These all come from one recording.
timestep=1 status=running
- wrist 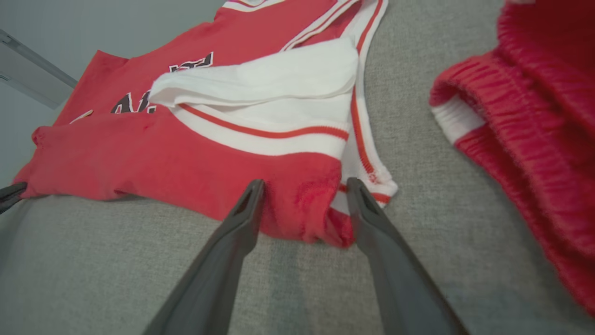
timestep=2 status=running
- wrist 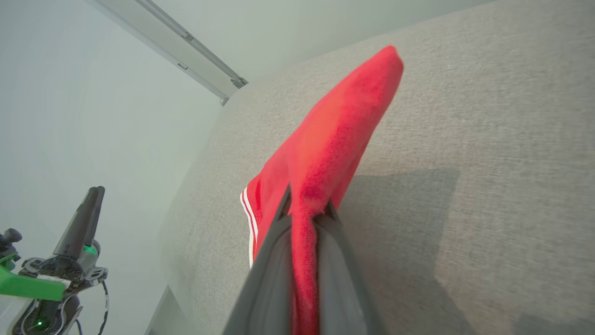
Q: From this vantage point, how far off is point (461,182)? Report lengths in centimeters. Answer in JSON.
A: {"estimate_cm": 15.3}
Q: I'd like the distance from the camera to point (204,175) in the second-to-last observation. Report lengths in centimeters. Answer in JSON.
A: {"estimate_cm": 13.2}
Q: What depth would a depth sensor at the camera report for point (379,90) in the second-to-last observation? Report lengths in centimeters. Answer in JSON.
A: {"estimate_cm": 11.8}
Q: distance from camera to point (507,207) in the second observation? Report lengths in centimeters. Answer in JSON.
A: {"estimate_cm": 13.1}
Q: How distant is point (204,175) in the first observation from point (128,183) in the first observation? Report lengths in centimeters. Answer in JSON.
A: {"estimate_cm": 6.4}
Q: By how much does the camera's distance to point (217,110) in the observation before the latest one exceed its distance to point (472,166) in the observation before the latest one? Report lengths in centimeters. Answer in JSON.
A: {"estimate_cm": 6.0}
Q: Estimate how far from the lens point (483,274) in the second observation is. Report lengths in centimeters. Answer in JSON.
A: {"estimate_cm": 12.7}
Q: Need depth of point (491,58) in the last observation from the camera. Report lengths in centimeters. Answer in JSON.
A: {"estimate_cm": 17.7}
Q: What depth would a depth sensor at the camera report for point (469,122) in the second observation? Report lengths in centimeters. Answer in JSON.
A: {"estimate_cm": 16.7}
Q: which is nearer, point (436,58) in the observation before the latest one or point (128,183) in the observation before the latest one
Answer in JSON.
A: {"estimate": "point (436,58) in the observation before the latest one"}
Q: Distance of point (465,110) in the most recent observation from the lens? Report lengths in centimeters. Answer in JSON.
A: {"estimate_cm": 17.2}
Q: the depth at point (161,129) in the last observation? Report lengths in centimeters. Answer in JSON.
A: {"estimate_cm": 85.0}
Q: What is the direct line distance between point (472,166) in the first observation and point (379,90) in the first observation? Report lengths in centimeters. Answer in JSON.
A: {"estimate_cm": 5.7}
